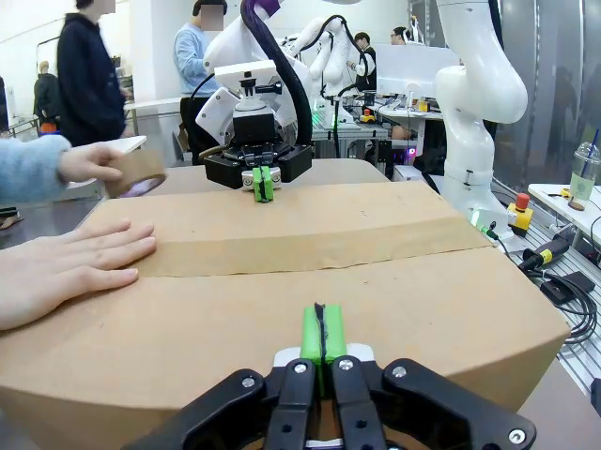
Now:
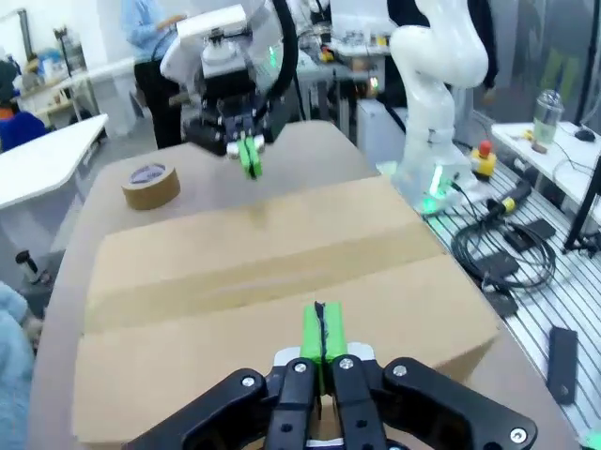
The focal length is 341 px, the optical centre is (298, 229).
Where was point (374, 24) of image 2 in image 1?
[416, 87]
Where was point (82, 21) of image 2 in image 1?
[136, 54]
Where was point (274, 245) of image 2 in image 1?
[287, 221]
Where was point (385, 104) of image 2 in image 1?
[422, 170]
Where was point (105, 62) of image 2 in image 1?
[154, 97]
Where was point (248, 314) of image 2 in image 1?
[238, 279]
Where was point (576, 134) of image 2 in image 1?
out of view
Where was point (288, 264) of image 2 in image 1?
[300, 239]
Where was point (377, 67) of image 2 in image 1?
[416, 135]
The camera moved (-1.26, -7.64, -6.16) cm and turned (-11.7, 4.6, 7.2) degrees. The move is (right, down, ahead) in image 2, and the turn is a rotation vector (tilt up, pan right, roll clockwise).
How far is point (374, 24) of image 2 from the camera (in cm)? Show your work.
Match in image 1: (416, 87)
Lens distortion: too large to triangulate
Estimated depth ≈ 197.5 cm
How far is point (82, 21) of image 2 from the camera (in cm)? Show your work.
Match in image 1: (136, 54)
Lens distortion: too large to triangulate
Estimated depth ≈ 279.8 cm
